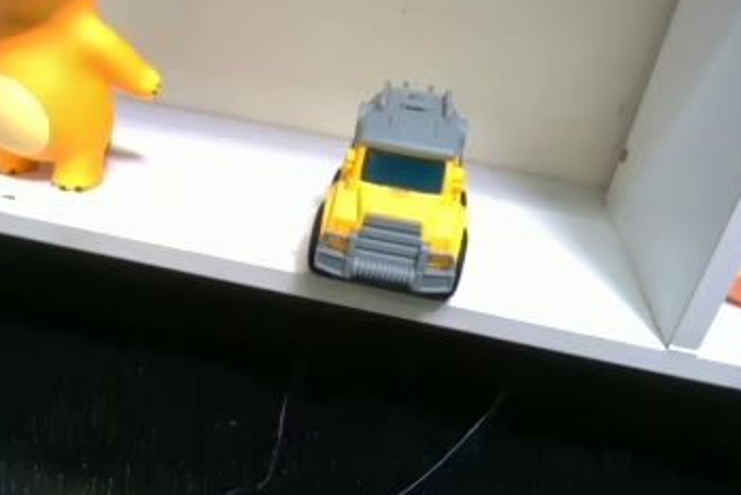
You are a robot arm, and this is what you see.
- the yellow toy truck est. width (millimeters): 52
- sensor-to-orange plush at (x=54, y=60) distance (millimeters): 306
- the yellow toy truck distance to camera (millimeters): 263
